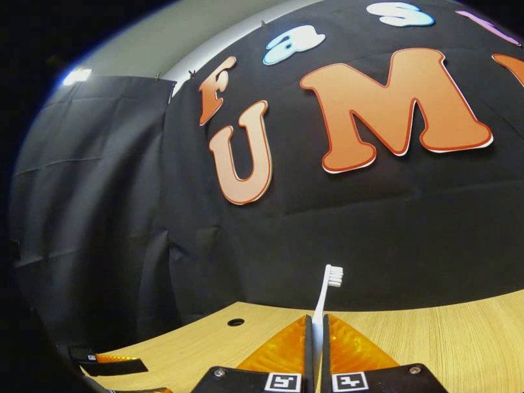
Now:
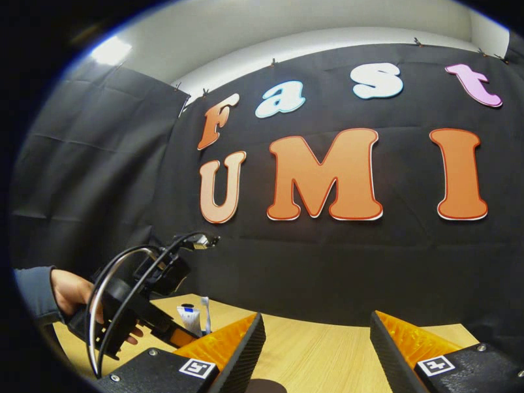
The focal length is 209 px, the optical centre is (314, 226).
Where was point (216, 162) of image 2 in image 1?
[228, 128]
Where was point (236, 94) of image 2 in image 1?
[231, 57]
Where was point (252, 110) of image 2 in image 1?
[258, 61]
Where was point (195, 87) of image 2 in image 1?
[180, 74]
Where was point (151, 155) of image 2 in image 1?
[146, 149]
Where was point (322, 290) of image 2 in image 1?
[432, 263]
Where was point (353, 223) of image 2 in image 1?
[457, 156]
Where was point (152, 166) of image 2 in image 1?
[150, 160]
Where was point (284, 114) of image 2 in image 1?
[303, 53]
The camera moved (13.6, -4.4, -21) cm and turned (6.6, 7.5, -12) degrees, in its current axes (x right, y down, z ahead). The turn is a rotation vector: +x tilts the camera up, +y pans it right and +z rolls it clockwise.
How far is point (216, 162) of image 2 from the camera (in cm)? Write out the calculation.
In image 1: (228, 128)
Lens distortion: too large to triangulate
Estimated depth: about 77.4 cm
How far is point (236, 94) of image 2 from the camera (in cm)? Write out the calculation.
In image 1: (231, 57)
Lens distortion: too large to triangulate
Estimated depth: about 76.5 cm
